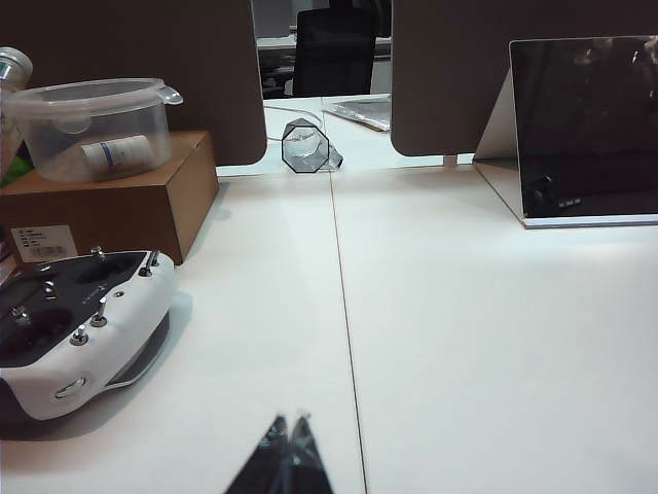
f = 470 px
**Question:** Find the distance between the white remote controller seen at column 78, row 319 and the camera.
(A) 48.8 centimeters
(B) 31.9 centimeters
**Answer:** B

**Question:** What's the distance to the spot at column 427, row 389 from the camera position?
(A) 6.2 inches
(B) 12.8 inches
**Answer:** B

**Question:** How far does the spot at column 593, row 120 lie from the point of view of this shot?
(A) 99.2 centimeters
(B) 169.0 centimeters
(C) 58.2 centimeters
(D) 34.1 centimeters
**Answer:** C

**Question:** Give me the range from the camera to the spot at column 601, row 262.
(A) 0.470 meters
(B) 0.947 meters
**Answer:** A

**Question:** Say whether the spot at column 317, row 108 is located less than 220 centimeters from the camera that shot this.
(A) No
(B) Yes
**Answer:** B

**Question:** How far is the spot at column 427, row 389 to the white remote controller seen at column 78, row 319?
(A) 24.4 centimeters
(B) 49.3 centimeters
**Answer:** A

